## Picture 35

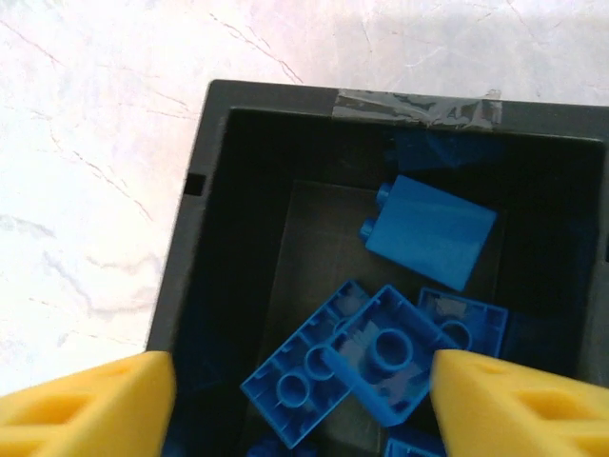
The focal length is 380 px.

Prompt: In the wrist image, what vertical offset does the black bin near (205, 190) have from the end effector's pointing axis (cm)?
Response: 3.3 cm up

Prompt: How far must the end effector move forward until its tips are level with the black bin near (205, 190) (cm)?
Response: 4.0 cm

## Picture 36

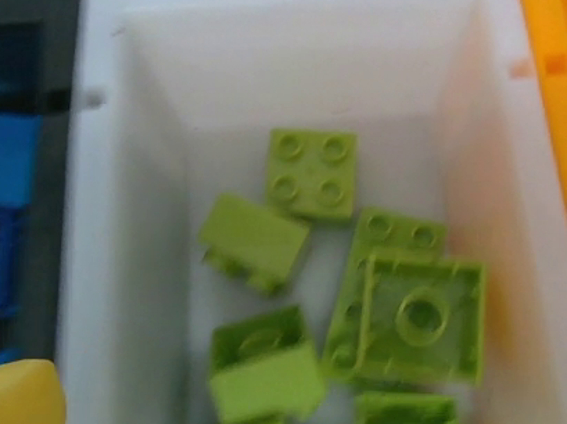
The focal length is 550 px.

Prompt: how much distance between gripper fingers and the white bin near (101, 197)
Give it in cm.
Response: 7.5 cm

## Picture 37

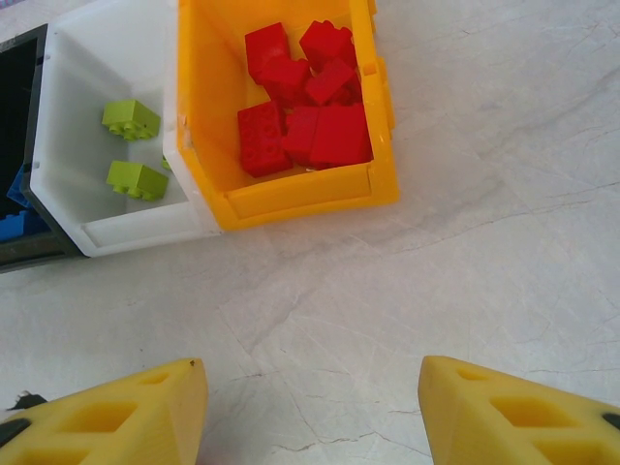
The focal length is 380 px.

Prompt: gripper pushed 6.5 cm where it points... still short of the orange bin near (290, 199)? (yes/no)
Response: yes

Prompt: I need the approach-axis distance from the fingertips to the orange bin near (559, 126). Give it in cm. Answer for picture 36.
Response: 6.1 cm

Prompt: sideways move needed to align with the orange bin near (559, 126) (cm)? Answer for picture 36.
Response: 5.8 cm to the right

